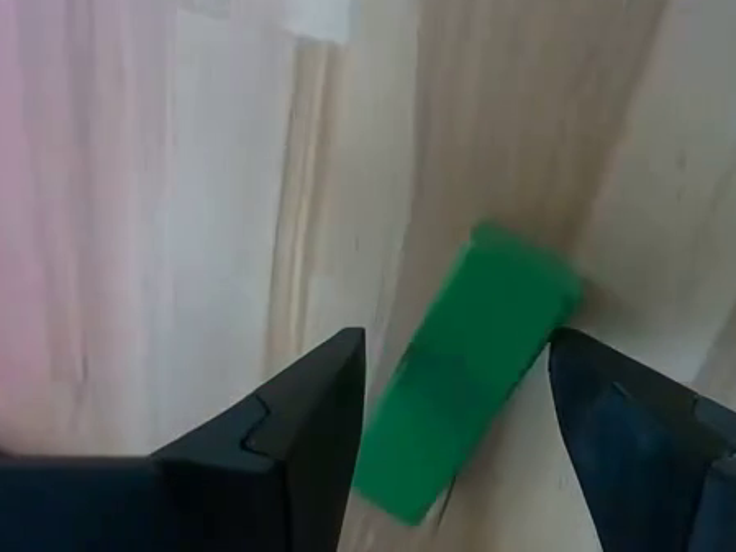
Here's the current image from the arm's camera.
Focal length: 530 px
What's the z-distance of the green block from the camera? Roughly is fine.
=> Approximately 11cm.
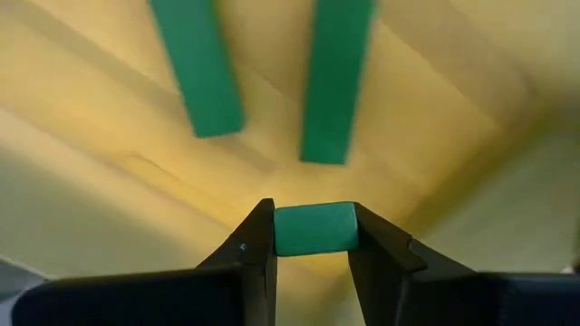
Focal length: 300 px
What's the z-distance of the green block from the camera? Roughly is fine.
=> Approximately 9cm.
